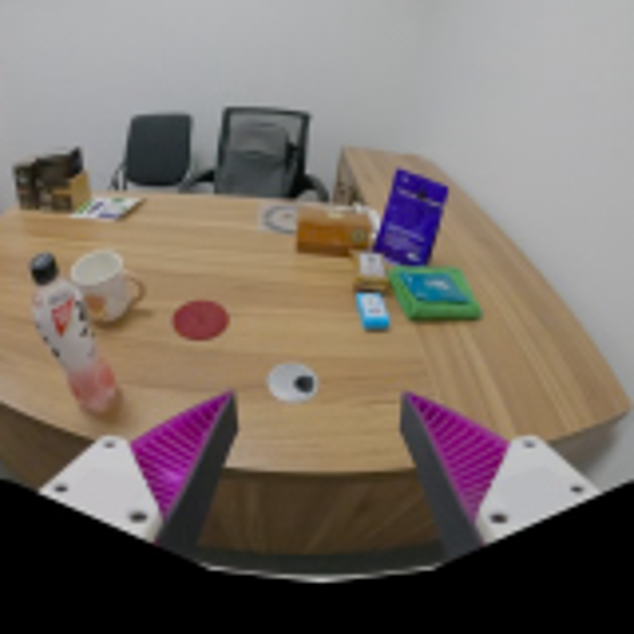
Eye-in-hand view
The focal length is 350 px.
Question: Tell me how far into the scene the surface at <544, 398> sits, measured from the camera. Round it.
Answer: ~18 inches

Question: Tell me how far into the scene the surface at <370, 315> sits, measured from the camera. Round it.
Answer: ~22 inches

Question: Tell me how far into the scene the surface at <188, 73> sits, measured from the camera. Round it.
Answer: ~57 inches

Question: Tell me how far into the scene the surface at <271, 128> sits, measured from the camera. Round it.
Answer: ~52 inches

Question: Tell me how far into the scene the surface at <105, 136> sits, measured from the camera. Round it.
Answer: ~63 inches

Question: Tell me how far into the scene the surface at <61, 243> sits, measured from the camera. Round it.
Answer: ~25 inches

